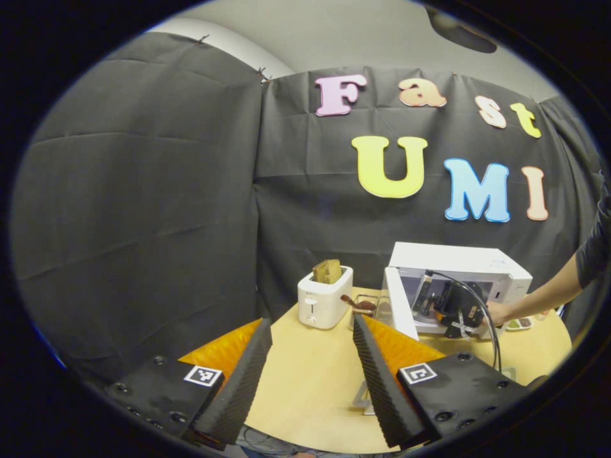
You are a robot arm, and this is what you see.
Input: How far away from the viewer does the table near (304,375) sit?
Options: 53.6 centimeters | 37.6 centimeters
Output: 37.6 centimeters
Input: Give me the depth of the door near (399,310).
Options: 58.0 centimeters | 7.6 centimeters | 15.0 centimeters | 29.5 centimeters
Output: 29.5 centimeters
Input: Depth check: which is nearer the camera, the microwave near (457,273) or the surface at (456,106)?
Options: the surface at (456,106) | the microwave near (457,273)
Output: the microwave near (457,273)
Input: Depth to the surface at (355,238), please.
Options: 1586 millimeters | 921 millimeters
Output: 921 millimeters
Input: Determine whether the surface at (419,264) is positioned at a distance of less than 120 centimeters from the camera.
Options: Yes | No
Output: Yes
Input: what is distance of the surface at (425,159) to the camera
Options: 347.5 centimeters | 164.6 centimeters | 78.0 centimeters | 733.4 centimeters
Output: 78.0 centimeters
